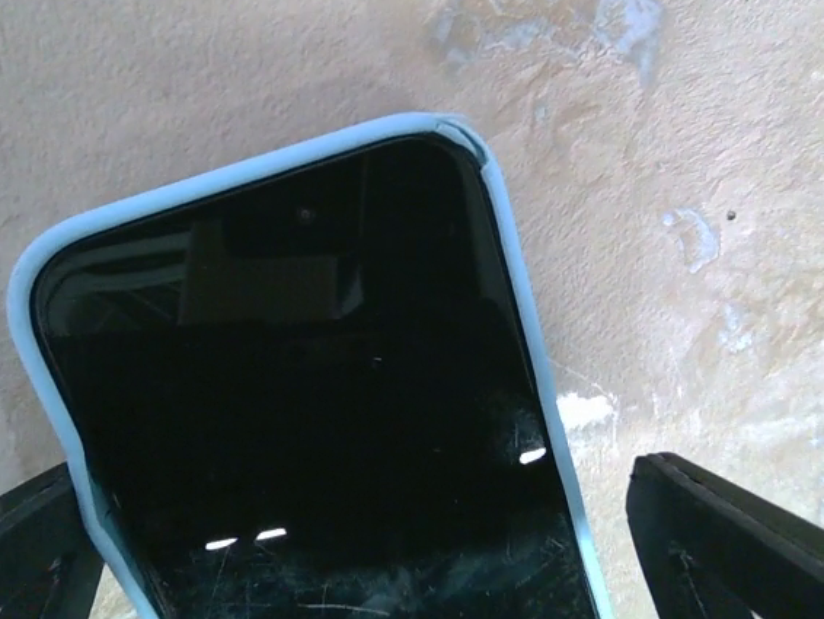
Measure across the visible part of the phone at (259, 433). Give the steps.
Physical size ≈ 8.3 cm
Edge pixels: (72, 480), (546, 362)
Apparent size = sqrt((546 - 72)^2 + (480 - 362)^2) = 488 px
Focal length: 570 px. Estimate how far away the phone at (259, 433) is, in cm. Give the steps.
Distance = focal length * physical size / apparent size = 570 * 8.3 / 488 = 9.7 cm
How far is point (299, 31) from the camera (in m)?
0.089
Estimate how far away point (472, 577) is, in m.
0.107
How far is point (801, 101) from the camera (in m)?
0.108
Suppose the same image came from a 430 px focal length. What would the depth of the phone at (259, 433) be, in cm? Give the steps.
Distance = focal length * physical size / apparent size = 430 * 8.3 / 488 = 7.3 cm
